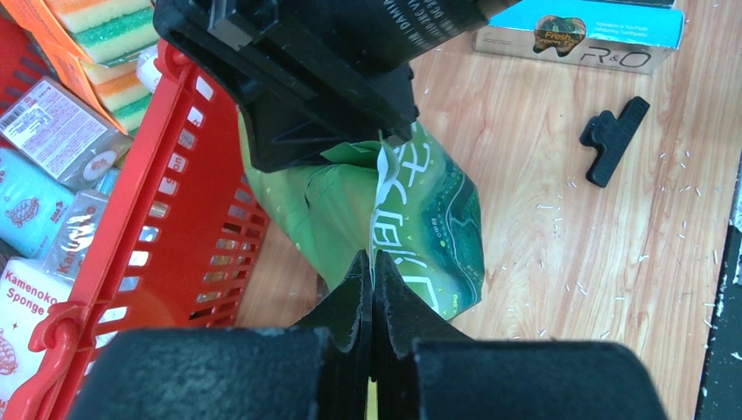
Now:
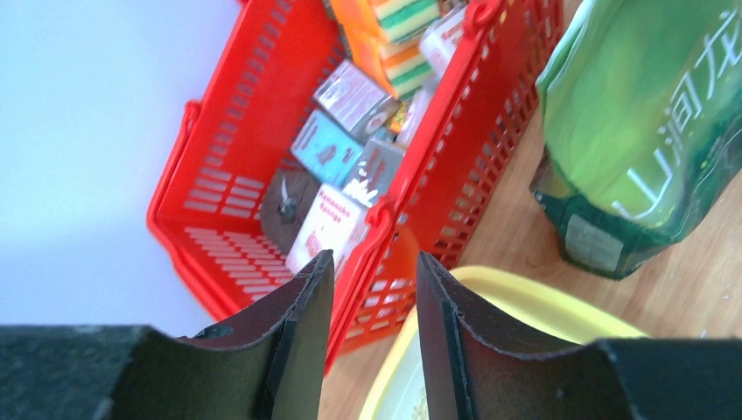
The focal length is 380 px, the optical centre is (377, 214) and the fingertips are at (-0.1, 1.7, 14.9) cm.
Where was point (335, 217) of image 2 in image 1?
[35, 307]
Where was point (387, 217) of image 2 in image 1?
[65, 337]
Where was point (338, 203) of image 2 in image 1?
[36, 287]
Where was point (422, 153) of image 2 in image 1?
[119, 230]
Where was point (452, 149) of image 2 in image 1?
[184, 209]
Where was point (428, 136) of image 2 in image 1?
[123, 211]
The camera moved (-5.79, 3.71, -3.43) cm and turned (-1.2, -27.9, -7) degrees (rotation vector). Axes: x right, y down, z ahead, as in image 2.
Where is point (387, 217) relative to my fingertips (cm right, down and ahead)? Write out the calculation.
Same point in image 1: (65, 337)
Lens distortion: small
Corrected for the turn = (65, 337) rotated by (1.2, 27.9, 7) degrees = (292, 282)
Parallax in x = 292 − 387 = -95 px
Pixels from centre = 292 − 377 = -85 px
Depth = (focal length × move right − pixels from centre × move ahead) / parallax = (380 × (-5.79) − (-85) × (-3.43)) / (-95) = (-2200.2 − 291.55) / (-95) = -2491.75 / (-95) = 26.2 cm
Right of the camera = (x − centre x) × depth / focal length = (387 − 377) × 26.2 / 380 = 0.7 cm
Down from the camera = (y − centre y) × depth / focal length = (217 − 214) × 26.2 / 380 = 0.2 cm
From the fingertips = (right, down, depth) − fingertips = (0.7, 0.2, 26.2) − (-0.1, 1.7, 14.9) = (0.8, -1.5, 11.3) cm
Between the fingers? no
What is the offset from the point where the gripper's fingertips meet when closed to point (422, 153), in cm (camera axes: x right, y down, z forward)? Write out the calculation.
Same point in image 1: (119, 230)
Lens distortion: small
Corrected for the turn = (119, 230) rotated by (1.2, 27.9, 7) degrees = (335, 204)
Parallax in x = 335 − 422 = -87 px
Pixels from centre = 335 − 377 = -42 px
Depth = (focal length × move right − pixels from centre × move ahead) / parallax = (380 × (-5.79) − (-42) × (-3.43)) / (-87) = (-2200.2 − 144.06) / (-87) = -2344.26 / (-87) = 26.9 cm
Right of the camera = (x − centre x) × depth / focal length = (422 − 377) × 26.9 / 380 = 3.2 cm
Down from the camera = (y − centre y) × depth / focal length = (153 − 214) × 26.9 / 380 = -4.3 cm
From the fingertips = (right, down, depth) − fingertips = (3.2, -4.3, 26.9) − (-0.1, 1.7, 14.9) = (3.3, -6.0, 12.0) cm
Between the fingers? no
